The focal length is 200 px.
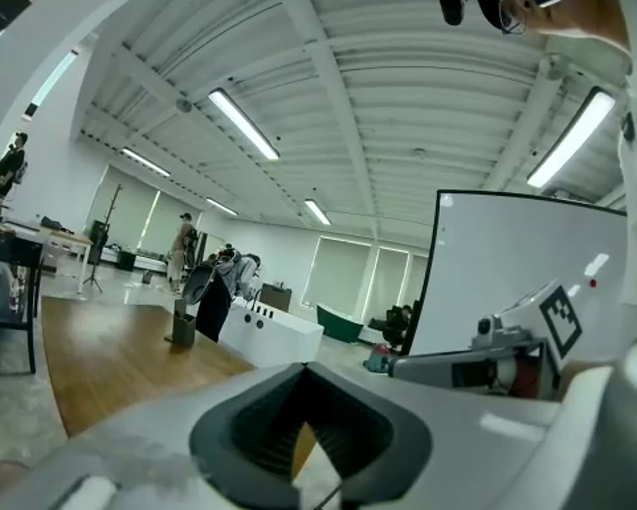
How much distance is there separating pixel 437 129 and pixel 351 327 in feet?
12.714

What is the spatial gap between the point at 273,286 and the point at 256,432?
4916 mm

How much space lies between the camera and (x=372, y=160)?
2543 mm

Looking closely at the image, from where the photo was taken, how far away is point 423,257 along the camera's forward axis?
435.4 centimetres

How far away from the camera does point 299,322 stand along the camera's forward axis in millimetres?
2448

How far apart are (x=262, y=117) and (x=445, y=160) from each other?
2.291 meters

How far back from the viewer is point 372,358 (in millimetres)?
2854

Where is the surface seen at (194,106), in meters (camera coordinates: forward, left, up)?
(1.924, 1.534, 1.927)

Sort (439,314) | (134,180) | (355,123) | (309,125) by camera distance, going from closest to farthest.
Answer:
(439,314)
(355,123)
(309,125)
(134,180)

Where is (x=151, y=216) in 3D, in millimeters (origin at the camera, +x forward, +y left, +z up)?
(4011, 4177, 1008)

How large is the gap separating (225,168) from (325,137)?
2338 millimetres

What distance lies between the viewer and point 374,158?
2491 millimetres

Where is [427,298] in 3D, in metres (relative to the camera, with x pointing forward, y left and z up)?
(0.847, -0.491, -0.194)

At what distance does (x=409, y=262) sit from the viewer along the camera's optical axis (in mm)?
4398

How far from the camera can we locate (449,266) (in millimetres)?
833

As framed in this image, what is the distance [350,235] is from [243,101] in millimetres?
3462

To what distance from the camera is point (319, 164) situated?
296.7cm

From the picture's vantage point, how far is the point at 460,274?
0.806m

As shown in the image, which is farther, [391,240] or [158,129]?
[391,240]

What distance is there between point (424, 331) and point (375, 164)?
7.907ft

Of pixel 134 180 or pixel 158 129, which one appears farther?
pixel 134 180

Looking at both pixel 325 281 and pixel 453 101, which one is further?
pixel 325 281

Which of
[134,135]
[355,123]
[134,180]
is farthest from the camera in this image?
[134,180]
